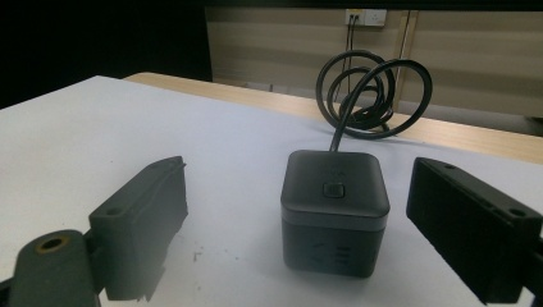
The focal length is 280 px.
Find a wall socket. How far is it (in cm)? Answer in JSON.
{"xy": [361, 17], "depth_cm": 120.4}
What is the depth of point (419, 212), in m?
0.095
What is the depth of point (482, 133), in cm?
34.1
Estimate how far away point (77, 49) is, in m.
0.820
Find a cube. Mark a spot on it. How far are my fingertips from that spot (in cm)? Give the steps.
Where the fingertips would meet: pixel (292, 174), depth ≈ 11.2 cm
Cube: pixel (334, 211), depth ≈ 14.7 cm
Forward = object depth − fingertip depth = 14.7 − 11.2 = 3.5 cm
Right of the fingertips ≈ 2.5 cm
Down from the fingertips ≈ 2.2 cm
Total distance = √(forward² + right² + down²) = √(3.5² + 2.5² + 2.2²) = 4.8 cm
